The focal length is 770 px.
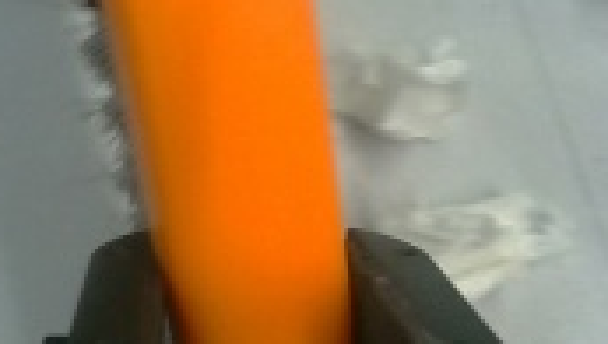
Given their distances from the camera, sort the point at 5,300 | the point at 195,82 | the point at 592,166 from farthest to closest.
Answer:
the point at 592,166 > the point at 5,300 > the point at 195,82

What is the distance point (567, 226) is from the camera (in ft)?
0.687

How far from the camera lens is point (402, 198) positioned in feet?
0.681

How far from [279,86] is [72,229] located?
12.4 cm

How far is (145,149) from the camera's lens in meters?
0.087

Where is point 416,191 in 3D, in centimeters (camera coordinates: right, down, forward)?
(2.9, 0.6, 20.9)

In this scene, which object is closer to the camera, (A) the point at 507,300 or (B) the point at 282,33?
(B) the point at 282,33

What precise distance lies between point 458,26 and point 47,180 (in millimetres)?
125

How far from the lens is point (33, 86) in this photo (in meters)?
0.209

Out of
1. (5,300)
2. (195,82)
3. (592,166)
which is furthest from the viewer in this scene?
(592,166)

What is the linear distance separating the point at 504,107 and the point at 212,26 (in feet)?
0.504

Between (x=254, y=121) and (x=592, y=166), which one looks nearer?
(x=254, y=121)

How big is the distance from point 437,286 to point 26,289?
12.9 centimetres

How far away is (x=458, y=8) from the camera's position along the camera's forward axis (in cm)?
23.6

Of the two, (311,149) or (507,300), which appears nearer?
(311,149)

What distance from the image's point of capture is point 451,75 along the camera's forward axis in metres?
0.224

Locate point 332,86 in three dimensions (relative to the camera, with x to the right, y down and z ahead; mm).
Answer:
(7, -23, 219)

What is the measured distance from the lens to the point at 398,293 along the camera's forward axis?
8.7 centimetres

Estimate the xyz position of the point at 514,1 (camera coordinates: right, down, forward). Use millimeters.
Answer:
(59, -48, 239)

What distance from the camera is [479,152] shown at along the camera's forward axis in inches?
8.52

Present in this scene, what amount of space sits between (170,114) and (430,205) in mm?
133

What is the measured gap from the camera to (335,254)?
92mm
